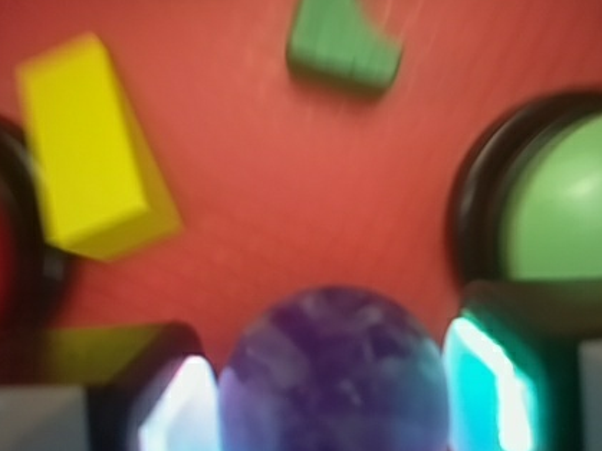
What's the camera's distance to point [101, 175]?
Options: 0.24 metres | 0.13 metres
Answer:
0.13 metres
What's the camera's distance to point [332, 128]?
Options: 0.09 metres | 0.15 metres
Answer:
0.15 metres
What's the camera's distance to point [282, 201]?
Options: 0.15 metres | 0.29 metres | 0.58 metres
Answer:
0.15 metres
